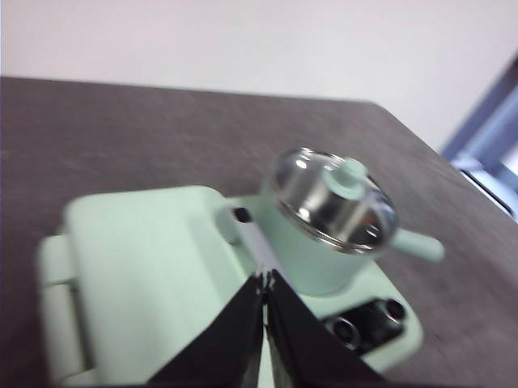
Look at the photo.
Exercise: find the lateral displacement from the fingertips to the lid. A rough figure will do. 62 mm right
distance camera the lid
A rough figure will do. 387 mm
